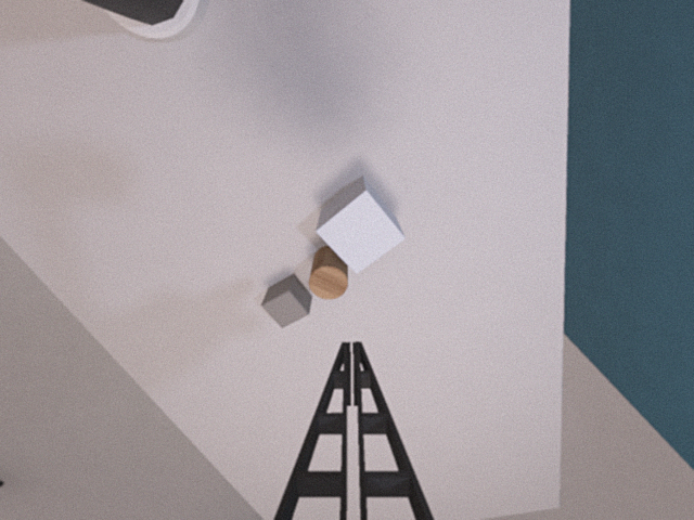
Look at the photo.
**Question:** Operator question: is the cylinder on the right of the gripper?
**Answer:** no

**Question:** How far is the block at [359, 225] displaced sideways from the gripper fingers?
**Answer:** I need to move sideways to line up with the block at [359, 225], and the move is 0.8 cm right.

**Question:** How far apart are the fingertips and the cube at [287, 301]?
**Answer:** The Euclidean distance from the gripper fingertips to the cube at [287, 301] is 20.3 cm.

**Question:** Tell me the gap between the fingertips and point [425, 363].
**Answer:** Distance from the fingertips to point [425, 363]: 33.1 cm.

**Question:** In the gripper's frame of reference, is the block at [359, 225] up or down from the jaws' axis, and how much?
**Answer:** Viewed through the wrist-mounted camera, the block at [359, 225] is displaced vertically from the gripper's boresight by 1.0 cm up.

**Question:** distance left right from fingers to point [374, 154]?
**Answer:** The lateral shift required before the jaws line up with point [374, 154] is 2.4 cm right.

**Question:** Is the fingertip distance to point [97, 125] shorter than 20 cm?
**Answer:** no

